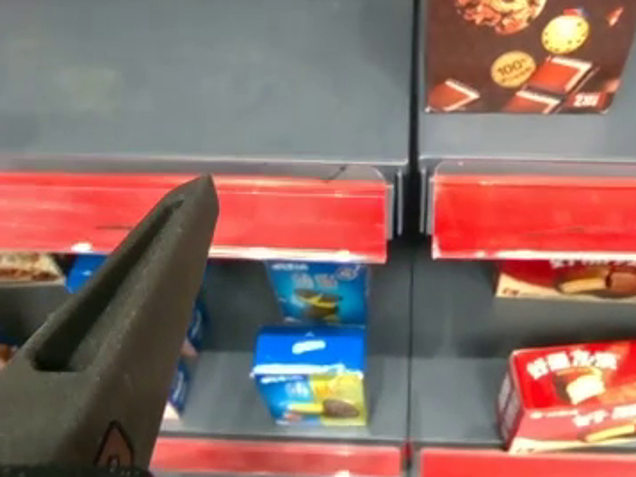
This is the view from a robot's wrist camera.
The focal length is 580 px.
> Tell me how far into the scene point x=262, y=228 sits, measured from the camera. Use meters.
Its depth is about 0.296 meters.
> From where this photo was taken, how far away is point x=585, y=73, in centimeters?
Approximately 26.7 centimeters.
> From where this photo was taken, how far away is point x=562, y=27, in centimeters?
I'd say 24.7 centimeters.
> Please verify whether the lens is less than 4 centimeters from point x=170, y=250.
no
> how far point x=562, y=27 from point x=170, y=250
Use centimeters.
Close to 22.0 centimeters.
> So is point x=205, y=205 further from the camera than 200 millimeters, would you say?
no
